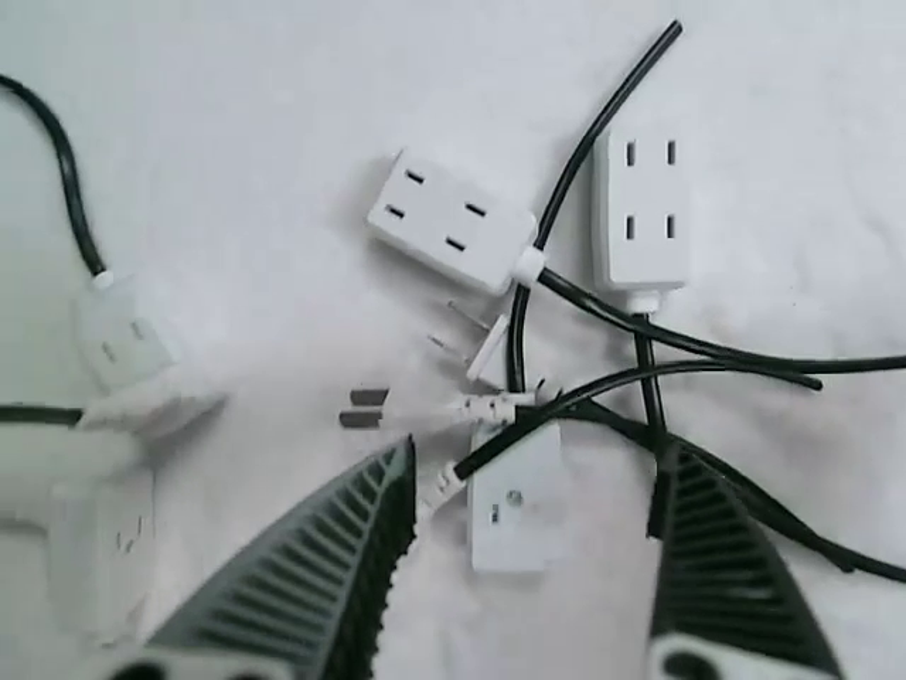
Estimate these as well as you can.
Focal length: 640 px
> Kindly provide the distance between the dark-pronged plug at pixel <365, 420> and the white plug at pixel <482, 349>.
Roughly 0.044 m in a straight line.
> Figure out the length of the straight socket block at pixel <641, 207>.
It measures roughly 0.046 m.
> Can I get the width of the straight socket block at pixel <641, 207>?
0.027 m wide.
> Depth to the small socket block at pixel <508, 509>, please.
The camera is 0.194 m from the small socket block at pixel <508, 509>.
